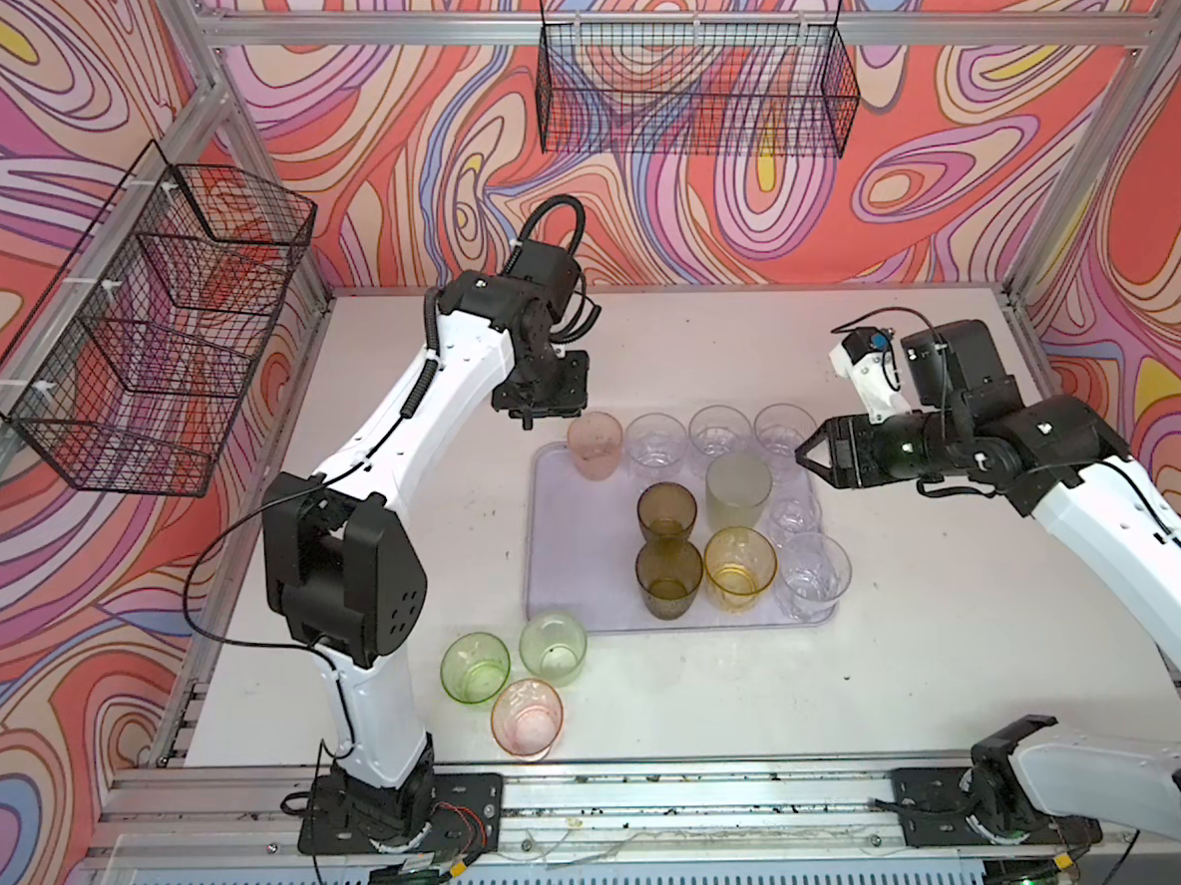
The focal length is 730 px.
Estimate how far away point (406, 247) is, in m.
1.204
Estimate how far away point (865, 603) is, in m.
0.909
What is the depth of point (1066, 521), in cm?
49.7
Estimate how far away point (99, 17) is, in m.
0.768
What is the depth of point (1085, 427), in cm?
51.7
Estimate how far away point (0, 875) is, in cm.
63.5
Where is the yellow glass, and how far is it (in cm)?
(740, 564), 90.6 cm
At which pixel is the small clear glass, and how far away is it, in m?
(795, 513), 0.931 m
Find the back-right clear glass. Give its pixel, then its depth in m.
(777, 429), 0.986 m
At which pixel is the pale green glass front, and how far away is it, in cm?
(740, 483), 87.5 cm
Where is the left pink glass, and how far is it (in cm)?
(527, 718), 81.0 cm
